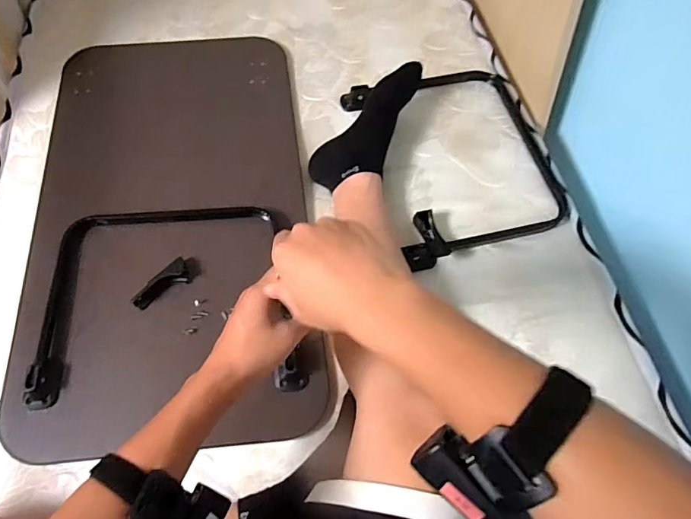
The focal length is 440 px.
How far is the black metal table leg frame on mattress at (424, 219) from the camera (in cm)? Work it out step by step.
Endpoints: (354, 86), (431, 269)
Physical size ≈ 29.8 cm
Size in pixels = √((431 − 354)² + (269 − 86)²) = 199 px
Distance from the camera = focal length × physical size ÷ size in pixels = 440 × 29.8 ÷ 199 = 65.9 cm
